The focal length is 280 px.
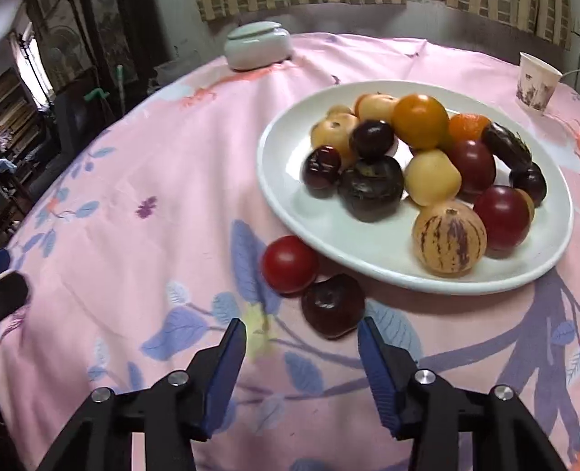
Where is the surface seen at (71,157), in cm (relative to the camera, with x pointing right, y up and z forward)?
(-146.8, 55.4, 139.0)

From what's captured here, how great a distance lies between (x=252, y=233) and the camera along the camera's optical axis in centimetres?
19.2

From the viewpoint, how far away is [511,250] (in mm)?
138

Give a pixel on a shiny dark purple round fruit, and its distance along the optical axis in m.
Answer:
(333,304), 0.129 m

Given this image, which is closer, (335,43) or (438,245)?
(438,245)

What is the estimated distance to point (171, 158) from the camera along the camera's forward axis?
11.38 inches

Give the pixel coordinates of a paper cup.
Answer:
(537, 82)

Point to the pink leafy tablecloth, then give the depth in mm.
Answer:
[170, 248], 199 mm

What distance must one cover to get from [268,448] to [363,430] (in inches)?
1.83

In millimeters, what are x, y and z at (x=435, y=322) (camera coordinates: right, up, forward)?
(79, -47, 131)

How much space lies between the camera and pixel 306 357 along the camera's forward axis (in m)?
0.133

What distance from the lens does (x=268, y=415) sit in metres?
0.114

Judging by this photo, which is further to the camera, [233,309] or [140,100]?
[140,100]

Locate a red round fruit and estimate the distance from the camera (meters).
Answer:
(290, 264), 0.146 meters

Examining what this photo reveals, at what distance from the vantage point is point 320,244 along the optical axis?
13.6cm

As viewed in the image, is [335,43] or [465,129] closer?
[465,129]

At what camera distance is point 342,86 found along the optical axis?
260mm

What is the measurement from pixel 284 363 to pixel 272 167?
0.436ft

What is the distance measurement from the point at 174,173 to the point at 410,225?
0.226 meters

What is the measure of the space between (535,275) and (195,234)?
0.729ft

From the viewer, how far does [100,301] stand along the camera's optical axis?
0.583 ft

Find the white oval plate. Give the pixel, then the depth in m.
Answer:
(287, 211), 0.162 m
